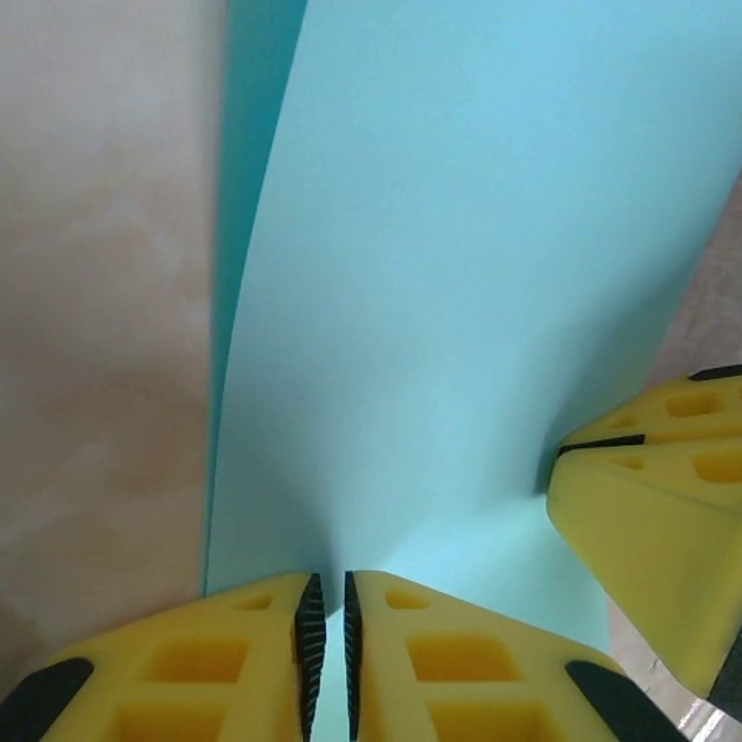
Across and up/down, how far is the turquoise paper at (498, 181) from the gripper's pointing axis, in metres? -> Right: 0.026 metres, then up: 0.058 metres
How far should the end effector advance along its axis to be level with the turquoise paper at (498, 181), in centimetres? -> ~2.6 centimetres
